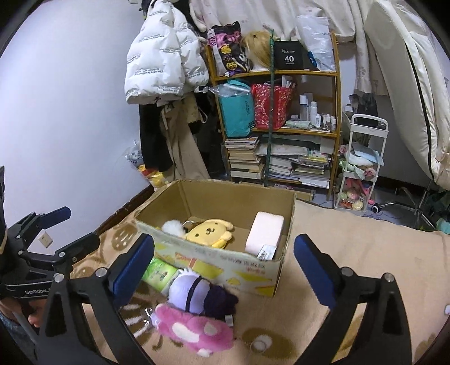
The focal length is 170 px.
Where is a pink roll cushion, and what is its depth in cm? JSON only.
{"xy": [264, 232], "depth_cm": 27.7}
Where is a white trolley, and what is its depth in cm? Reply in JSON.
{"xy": [363, 163], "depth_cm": 62.3}
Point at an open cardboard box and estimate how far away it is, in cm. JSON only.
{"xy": [225, 261], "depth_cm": 20.5}
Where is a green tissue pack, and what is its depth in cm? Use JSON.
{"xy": [159, 274], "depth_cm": 25.8}
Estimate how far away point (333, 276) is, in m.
0.061
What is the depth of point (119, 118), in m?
0.971
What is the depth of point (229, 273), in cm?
22.2
